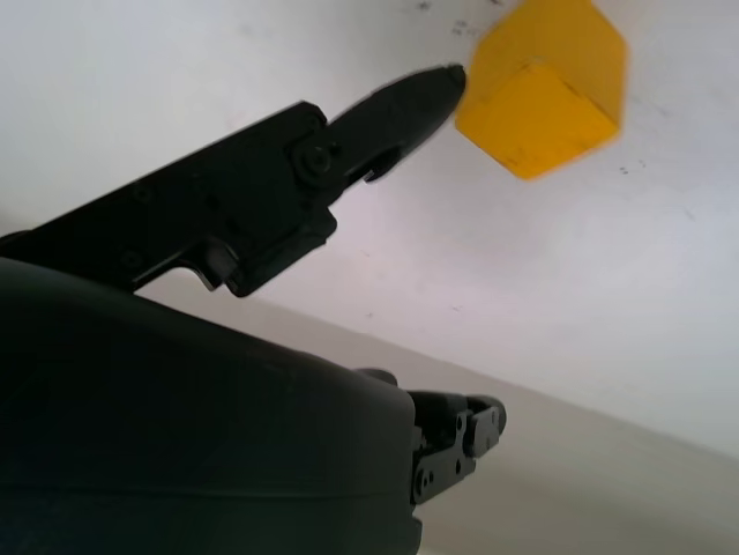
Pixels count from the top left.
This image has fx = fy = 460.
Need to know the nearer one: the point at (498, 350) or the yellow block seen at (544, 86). The yellow block seen at (544, 86)
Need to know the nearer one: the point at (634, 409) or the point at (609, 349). The point at (609, 349)
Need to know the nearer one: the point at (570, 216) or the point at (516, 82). The point at (516, 82)
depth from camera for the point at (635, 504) 604 mm
